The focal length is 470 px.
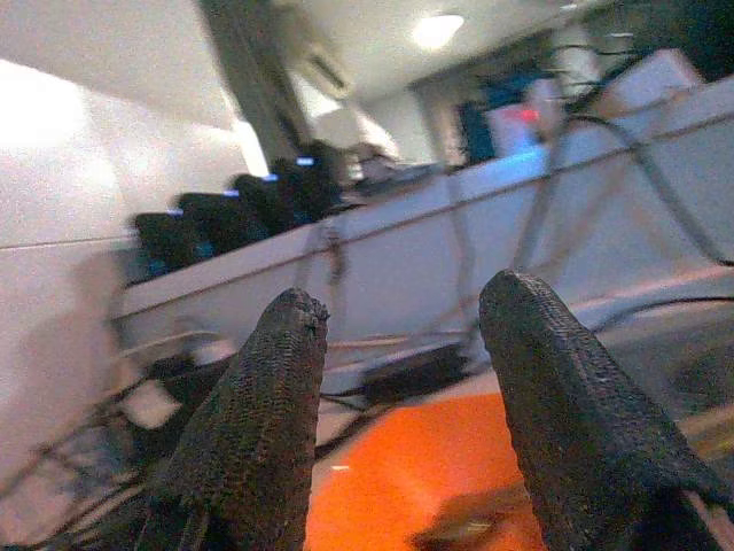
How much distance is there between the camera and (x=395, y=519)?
29.7 centimetres

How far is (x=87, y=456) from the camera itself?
0.596 metres

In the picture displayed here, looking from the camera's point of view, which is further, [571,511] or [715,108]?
[715,108]

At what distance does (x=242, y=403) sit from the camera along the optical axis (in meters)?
0.069

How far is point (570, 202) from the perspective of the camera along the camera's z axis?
20.90 inches

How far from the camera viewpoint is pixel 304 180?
65.1 cm

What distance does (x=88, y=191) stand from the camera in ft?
2.367

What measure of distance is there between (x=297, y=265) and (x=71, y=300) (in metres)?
0.321

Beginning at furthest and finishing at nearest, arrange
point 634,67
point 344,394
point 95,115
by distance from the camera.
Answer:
point 95,115 → point 344,394 → point 634,67

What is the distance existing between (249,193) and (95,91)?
37.8cm

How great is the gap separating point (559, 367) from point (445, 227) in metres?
0.506

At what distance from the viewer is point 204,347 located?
23.26 inches

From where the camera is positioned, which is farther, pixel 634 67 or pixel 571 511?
pixel 634 67

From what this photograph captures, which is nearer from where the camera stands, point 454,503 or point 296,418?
point 296,418

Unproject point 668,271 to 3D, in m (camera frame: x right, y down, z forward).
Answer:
(0.343, -0.007, 0.530)

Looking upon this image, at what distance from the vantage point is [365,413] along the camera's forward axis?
536mm

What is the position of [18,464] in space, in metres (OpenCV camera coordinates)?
(-0.399, 0.213, 0.527)

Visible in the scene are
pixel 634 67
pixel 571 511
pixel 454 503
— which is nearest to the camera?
pixel 571 511

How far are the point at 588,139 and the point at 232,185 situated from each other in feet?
1.560

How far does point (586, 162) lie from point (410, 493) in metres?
0.399

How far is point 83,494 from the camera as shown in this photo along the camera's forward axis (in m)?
0.555

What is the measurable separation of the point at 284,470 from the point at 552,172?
516 millimetres

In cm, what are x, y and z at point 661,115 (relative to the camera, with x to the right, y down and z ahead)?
(30.8, -17.1, 48.5)
